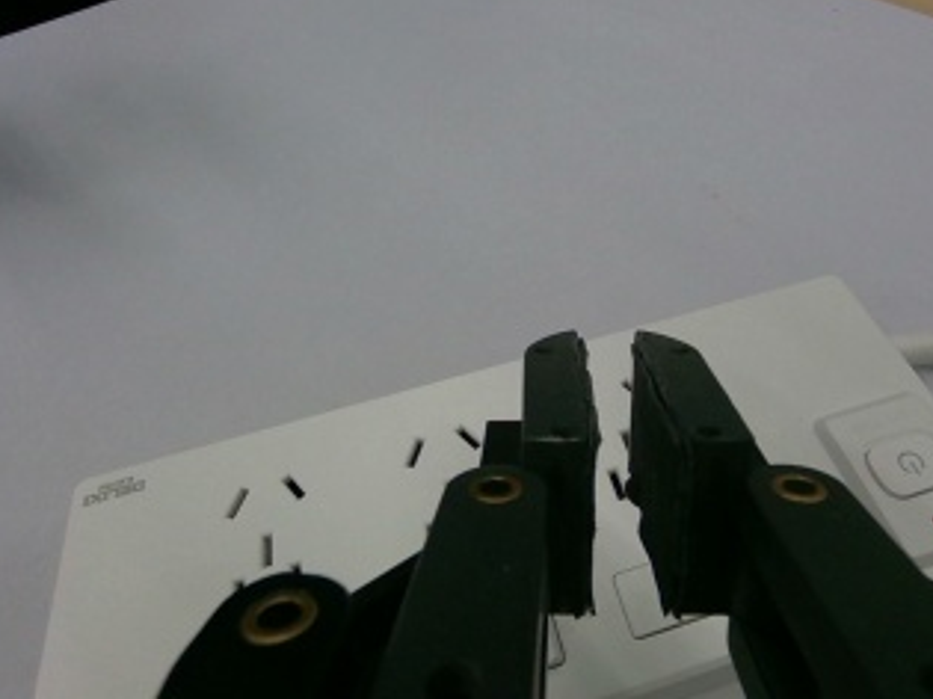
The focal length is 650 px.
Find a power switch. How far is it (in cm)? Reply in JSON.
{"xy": [910, 460], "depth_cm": 14.5}
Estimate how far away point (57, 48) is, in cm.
35.5
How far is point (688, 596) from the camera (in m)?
0.071
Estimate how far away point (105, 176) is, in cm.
27.9
